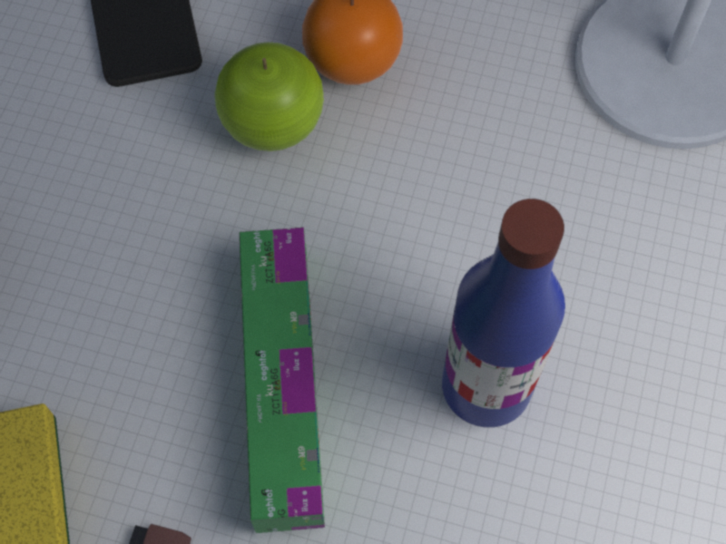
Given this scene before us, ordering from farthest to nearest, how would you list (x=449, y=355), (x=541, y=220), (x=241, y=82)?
(x=241, y=82), (x=449, y=355), (x=541, y=220)

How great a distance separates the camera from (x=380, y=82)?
0.85 m

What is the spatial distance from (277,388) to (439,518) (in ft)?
0.43

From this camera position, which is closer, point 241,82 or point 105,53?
point 241,82

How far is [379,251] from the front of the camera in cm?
79.6

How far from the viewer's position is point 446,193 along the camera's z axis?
2.675ft

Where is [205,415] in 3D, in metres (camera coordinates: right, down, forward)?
(-0.103, 0.094, 0.747)

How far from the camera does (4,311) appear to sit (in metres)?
0.78

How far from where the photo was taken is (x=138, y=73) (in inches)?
33.42

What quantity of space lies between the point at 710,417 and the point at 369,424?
0.22 m

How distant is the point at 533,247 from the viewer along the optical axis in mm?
541

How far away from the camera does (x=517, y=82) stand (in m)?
0.85

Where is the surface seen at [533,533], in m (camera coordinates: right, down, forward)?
(0.106, 0.164, 0.714)

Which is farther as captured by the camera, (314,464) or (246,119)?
(246,119)

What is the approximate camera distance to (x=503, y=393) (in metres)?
0.68

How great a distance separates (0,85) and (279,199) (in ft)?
0.76

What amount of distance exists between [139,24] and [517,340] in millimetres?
425
